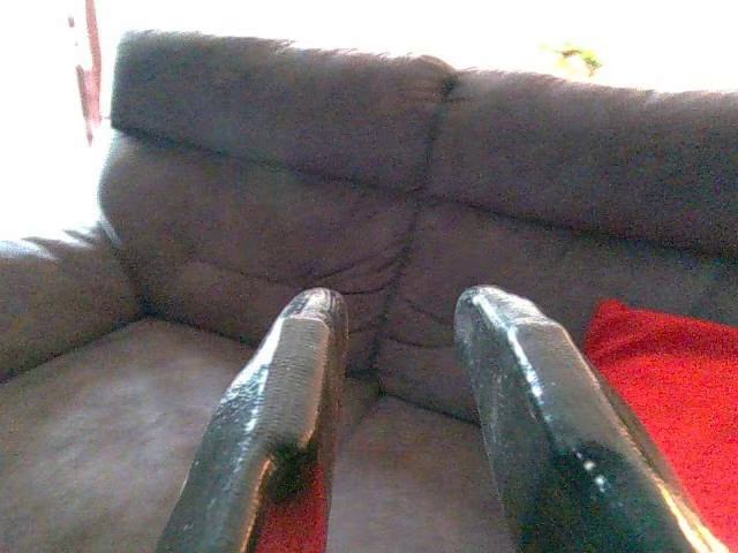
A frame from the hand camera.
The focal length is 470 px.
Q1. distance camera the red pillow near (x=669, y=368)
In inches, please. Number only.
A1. 21.7

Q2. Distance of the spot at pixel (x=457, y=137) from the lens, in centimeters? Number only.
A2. 68.2

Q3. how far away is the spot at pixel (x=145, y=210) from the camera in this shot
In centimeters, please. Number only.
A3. 83.3

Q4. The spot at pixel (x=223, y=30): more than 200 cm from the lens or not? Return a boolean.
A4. False

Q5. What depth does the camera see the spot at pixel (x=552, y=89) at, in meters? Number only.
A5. 0.641

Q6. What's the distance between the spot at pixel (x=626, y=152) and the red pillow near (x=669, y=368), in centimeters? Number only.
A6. 27.3

